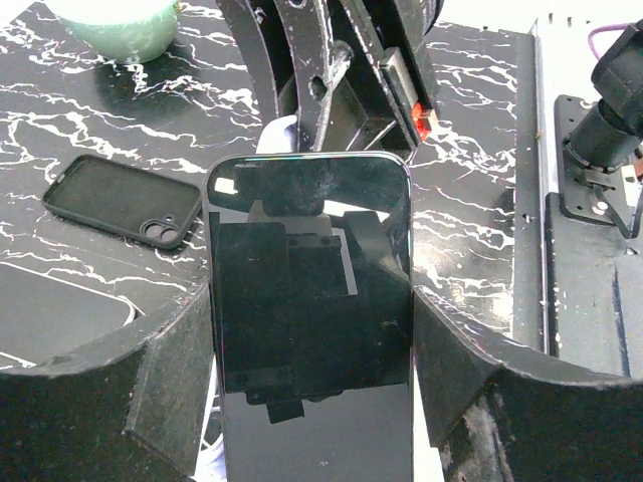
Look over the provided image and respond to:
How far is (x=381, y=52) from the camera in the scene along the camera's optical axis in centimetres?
15.8

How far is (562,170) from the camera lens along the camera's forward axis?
0.45 meters

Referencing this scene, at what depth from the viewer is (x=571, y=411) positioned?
52 mm

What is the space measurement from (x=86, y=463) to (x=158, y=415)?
0.02 meters

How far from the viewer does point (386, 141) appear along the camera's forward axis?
19.4cm

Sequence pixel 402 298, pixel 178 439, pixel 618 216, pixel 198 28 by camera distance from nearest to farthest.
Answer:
pixel 178 439
pixel 402 298
pixel 618 216
pixel 198 28

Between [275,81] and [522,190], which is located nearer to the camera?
[275,81]

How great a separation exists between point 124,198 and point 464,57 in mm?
489

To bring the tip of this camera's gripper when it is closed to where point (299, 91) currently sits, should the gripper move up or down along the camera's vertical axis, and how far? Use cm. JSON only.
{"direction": "up", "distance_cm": 8.1}

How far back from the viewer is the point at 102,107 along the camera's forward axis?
0.47 meters

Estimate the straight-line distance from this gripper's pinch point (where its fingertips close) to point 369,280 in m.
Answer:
0.03

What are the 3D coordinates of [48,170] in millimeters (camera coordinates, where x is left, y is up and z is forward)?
(296, 80, 418)

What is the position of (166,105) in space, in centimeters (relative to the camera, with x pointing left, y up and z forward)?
(19.1, 17.0, 47.6)

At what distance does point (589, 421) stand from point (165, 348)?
0.268 ft

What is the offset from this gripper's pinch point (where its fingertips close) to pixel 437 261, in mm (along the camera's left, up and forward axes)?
(-116, 2, 239)

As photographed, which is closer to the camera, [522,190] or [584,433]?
[584,433]

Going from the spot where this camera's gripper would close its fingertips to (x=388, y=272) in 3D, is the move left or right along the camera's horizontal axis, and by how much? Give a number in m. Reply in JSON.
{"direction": "right", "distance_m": 0.024}

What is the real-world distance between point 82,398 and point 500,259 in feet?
1.31

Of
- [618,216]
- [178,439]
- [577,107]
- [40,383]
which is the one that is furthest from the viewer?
[577,107]

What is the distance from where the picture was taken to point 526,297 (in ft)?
1.25

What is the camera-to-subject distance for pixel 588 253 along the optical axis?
0.40 metres

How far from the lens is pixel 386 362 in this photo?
0.440 feet

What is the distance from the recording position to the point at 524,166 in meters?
0.46

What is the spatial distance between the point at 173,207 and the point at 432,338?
34.5 centimetres

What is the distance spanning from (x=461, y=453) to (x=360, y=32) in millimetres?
142

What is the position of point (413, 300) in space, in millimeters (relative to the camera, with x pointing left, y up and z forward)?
(-32, -20, 139)
